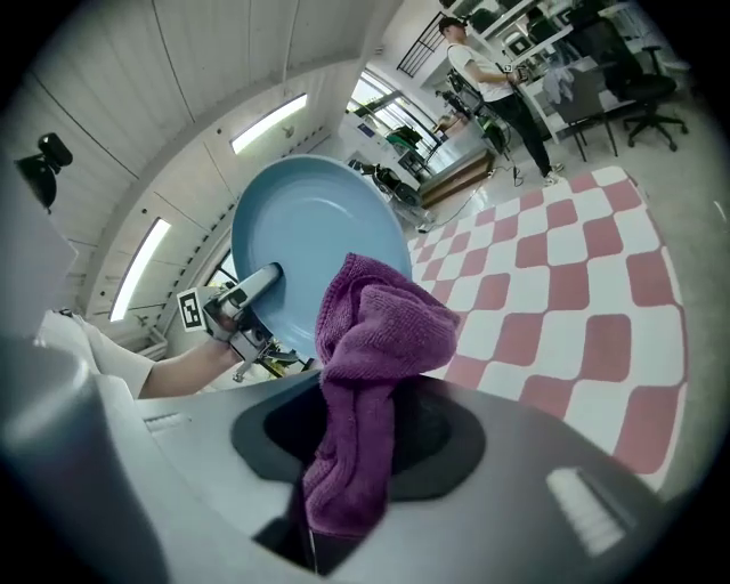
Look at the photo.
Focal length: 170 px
What is the distance between the camera and the surface at (216, 213) in m? Roughly is fine. Leave out the unit. Answer: 2.4
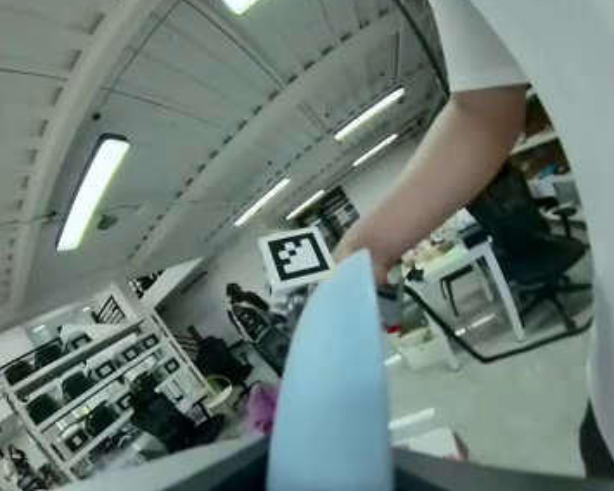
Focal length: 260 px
What is the distance between the camera and the surface at (71, 370) in m? Roughly is fine. Leave out the unit. Answer: 2.0
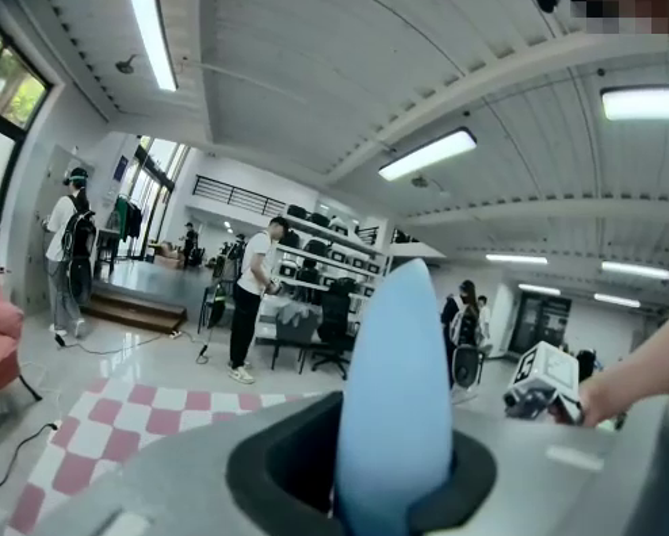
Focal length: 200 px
What is the distance between the camera and the surface at (325, 288) in m? Roughly is fine. Leave out the unit. Answer: 3.0
